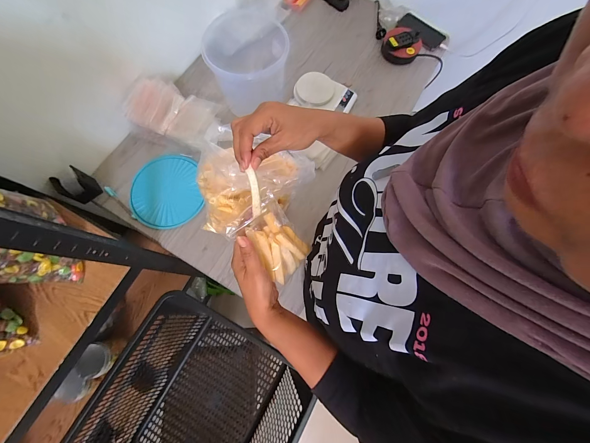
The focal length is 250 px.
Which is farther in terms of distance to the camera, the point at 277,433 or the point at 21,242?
the point at 277,433

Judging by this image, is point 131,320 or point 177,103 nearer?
point 177,103

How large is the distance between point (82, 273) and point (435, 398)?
26.13 inches

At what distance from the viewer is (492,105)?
8.00 inches

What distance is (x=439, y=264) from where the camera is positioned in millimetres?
189

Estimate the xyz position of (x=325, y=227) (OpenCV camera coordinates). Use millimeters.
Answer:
(43, 8, 351)

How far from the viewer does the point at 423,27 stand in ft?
2.776

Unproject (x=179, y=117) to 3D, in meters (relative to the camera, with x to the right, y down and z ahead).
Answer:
(-0.317, -0.285, 0.689)

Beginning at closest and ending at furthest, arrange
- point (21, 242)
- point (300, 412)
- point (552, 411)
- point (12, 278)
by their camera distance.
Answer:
point (552, 411) < point (21, 242) < point (12, 278) < point (300, 412)

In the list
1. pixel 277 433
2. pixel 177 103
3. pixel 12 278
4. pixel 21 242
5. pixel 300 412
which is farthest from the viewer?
pixel 177 103

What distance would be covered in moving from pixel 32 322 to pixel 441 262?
75.5 cm

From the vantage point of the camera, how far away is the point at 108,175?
0.718m

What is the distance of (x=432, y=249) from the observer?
19.7 centimetres

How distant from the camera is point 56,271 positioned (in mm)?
504

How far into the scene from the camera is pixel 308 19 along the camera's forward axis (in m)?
0.901

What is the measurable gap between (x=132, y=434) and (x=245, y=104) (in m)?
1.044

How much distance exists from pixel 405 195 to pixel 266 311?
0.236m

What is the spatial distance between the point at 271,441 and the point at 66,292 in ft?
1.971

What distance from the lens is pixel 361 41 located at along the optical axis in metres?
0.878

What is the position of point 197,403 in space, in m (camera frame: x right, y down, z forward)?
(-0.318, 0.590, 0.817)

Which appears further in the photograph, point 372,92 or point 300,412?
point 372,92

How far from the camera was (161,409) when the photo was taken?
800 millimetres

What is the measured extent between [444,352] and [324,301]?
0.129m
